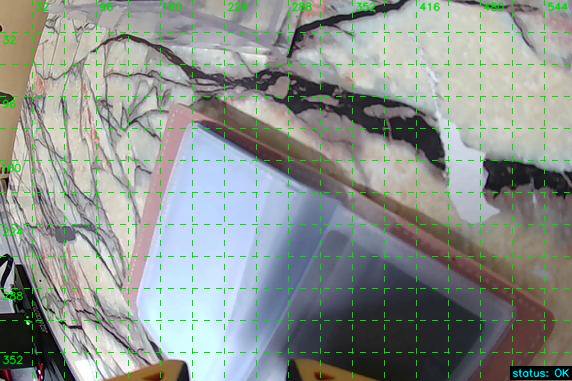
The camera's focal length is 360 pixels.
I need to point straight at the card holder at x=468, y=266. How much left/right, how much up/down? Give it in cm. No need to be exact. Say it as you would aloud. Six centimetres right, then three centimetres up
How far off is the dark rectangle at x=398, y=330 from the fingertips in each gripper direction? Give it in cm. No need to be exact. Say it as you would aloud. Four centimetres right, then one centimetre up, then one centimetre back
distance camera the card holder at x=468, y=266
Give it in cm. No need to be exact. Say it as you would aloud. Eight centimetres
